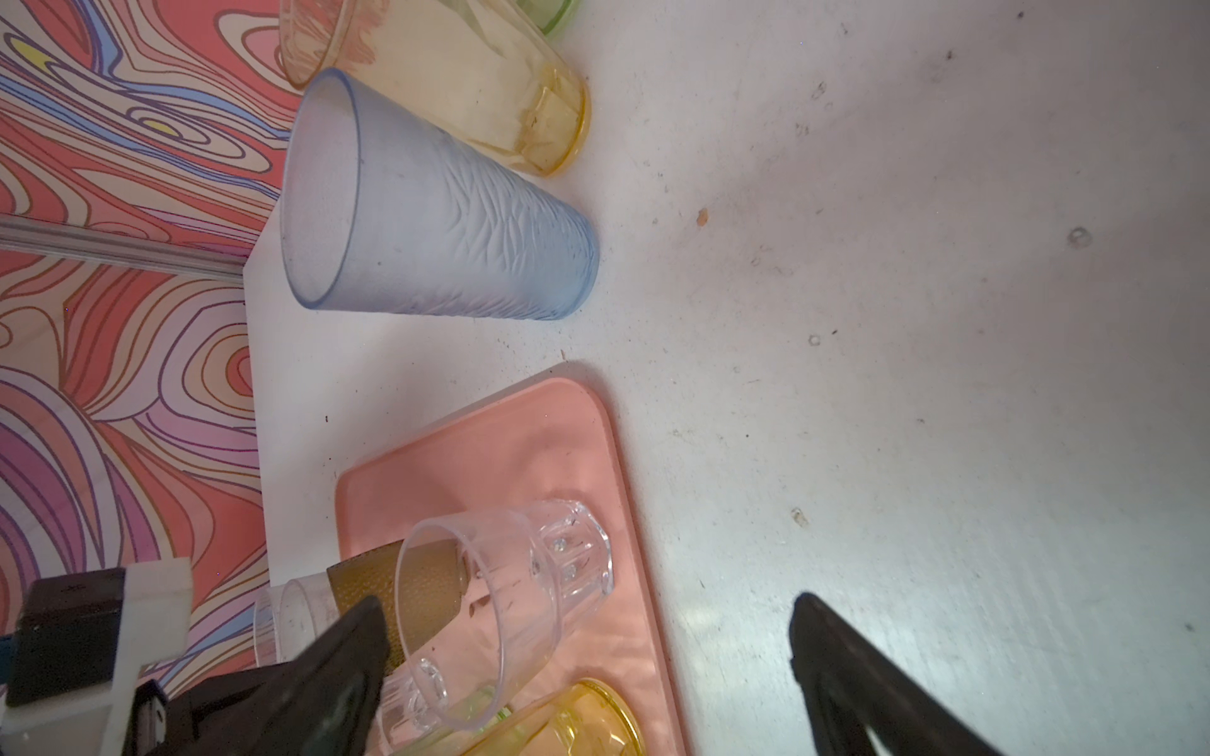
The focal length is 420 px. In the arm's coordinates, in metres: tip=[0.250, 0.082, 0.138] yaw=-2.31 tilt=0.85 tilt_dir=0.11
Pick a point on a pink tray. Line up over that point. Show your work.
Pink tray: at (531, 447)
Where the gripper would land: (757, 506)
Offset right in the image ≈ -0.144 m
Offset up in the image ≈ 0.015 m
Image right, in the arm's axes = (cos(yaw), sin(yaw)) = (cos(-2.31), sin(-2.31)) = (-0.674, -0.739)
Image up, in the arm's axes = (-sin(yaw), cos(yaw)) = (0.739, -0.674)
Move = offset right × image right + offset up × image up = -0.144 × (-0.674, -0.739) + 0.015 × (0.739, -0.674) = (0.108, 0.096) m
Goal = tip + move = (0.250, 0.082) + (0.108, 0.096) = (0.358, 0.178) m
Distance to move = √(0.108² + 0.096²) = 0.144 m
Lined up before moving (within 0.02 m)? 0.144 ≥ 0.02, so no
